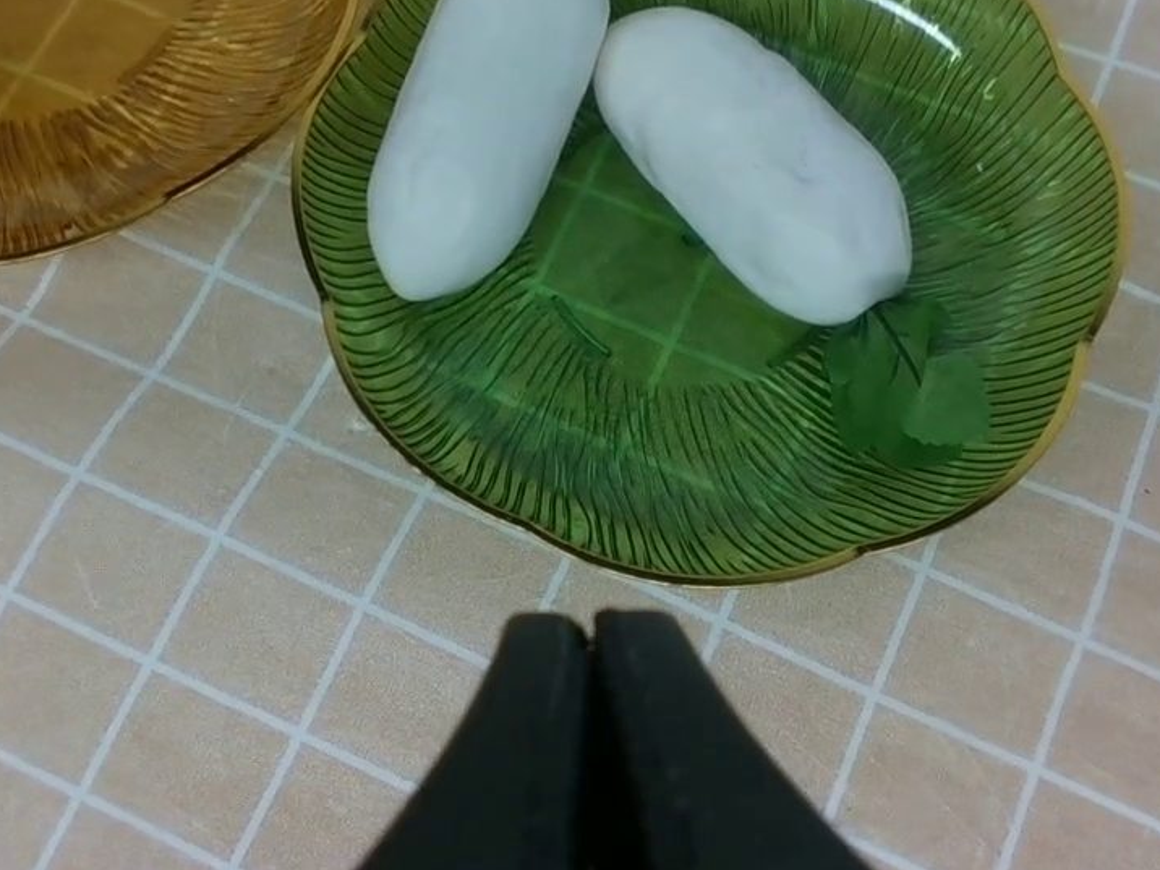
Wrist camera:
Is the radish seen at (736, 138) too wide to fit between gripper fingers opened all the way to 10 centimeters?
No
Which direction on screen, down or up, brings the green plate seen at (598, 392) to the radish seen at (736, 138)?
Up
